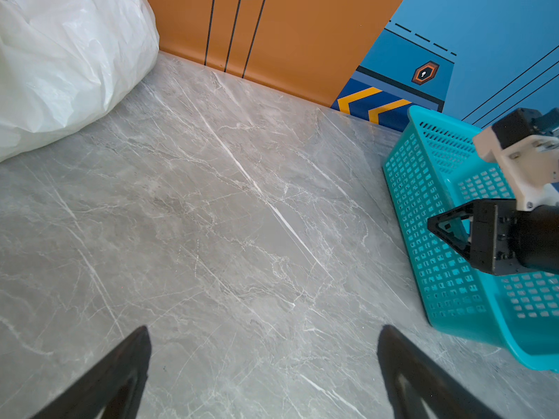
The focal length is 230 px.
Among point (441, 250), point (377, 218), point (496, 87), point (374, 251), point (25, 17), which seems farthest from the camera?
point (496, 87)

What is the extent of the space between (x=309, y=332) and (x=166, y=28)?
19.00 inches

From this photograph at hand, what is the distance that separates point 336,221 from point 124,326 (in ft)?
0.958

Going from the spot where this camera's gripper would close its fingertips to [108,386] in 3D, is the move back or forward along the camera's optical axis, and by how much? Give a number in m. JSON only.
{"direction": "back", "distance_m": 0.031}

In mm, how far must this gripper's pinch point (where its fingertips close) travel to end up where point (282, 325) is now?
189

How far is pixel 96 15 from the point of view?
0.674ft

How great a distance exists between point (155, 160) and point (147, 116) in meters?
0.071

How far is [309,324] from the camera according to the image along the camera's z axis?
28.3 centimetres

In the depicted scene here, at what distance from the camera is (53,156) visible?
24.5 cm

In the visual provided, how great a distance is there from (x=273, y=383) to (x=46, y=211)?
28.0cm

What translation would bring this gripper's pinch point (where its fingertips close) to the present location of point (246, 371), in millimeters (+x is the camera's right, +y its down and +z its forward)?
(-29, 103, 140)

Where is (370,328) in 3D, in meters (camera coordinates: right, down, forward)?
(0.117, 0.145, 0.314)

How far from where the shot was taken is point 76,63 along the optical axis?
0.202 meters

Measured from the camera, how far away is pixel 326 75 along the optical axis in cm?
46.8

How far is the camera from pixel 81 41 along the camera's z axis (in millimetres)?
202

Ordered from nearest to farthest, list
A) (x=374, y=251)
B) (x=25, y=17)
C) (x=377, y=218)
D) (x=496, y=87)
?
(x=25, y=17)
(x=374, y=251)
(x=377, y=218)
(x=496, y=87)

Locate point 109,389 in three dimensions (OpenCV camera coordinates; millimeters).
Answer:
(-49, 49, 66)

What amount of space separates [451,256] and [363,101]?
13.72 inches

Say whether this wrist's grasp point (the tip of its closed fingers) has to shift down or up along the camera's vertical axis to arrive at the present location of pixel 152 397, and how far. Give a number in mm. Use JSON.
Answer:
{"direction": "down", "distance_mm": 103}

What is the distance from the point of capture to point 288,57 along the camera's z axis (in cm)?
43.3

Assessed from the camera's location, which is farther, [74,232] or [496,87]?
[496,87]

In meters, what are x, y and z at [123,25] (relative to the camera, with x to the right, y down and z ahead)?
(-0.160, -0.177, 0.230)

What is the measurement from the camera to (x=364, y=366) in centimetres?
28.9

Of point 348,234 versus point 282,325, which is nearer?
point 282,325

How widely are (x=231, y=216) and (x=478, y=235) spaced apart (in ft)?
0.871

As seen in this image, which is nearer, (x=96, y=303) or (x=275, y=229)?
(x=96, y=303)

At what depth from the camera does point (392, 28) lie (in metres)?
0.406
